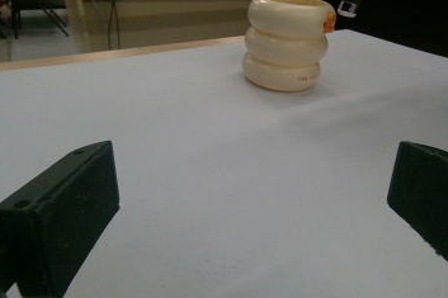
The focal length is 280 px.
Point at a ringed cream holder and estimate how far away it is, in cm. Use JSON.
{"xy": [284, 41], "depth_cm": 31.1}
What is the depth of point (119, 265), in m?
0.15
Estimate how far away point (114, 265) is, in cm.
15.0
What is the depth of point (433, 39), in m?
0.78
